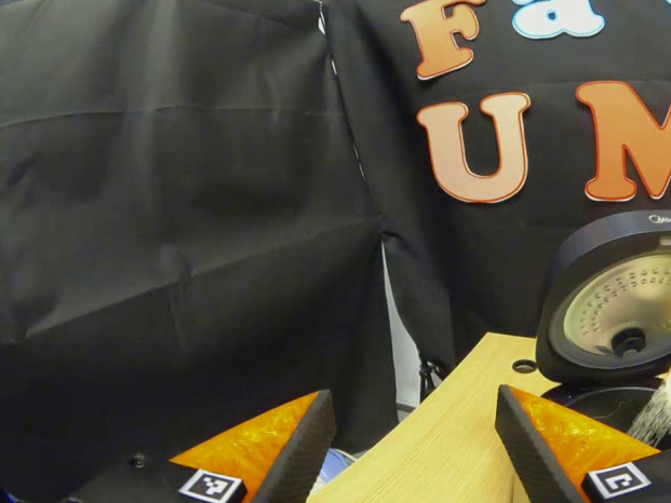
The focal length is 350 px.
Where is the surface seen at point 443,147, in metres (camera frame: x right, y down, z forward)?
(0.292, -0.334, 0.889)

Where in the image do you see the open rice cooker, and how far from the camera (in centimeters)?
[630, 310], 26.0 centimeters

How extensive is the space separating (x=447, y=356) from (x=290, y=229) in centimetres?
79.3

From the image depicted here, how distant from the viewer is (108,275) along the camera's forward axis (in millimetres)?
495

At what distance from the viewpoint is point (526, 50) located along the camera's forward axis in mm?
628

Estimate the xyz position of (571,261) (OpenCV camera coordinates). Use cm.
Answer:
(19.7, 1.0, 24.2)

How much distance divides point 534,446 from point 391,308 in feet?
3.764

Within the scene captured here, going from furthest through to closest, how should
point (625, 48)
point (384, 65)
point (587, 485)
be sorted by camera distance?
1. point (384, 65)
2. point (625, 48)
3. point (587, 485)

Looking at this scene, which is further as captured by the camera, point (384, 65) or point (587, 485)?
point (384, 65)

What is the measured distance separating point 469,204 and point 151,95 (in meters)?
0.849

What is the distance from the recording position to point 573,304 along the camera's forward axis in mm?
277

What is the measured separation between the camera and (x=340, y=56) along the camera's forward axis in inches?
39.89

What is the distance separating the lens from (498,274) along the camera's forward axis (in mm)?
899

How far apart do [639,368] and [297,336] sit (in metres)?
0.735

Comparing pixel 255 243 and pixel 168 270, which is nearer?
pixel 168 270

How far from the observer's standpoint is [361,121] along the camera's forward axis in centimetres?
103.5

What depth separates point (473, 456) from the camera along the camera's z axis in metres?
0.407

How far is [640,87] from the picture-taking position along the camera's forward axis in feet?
1.484
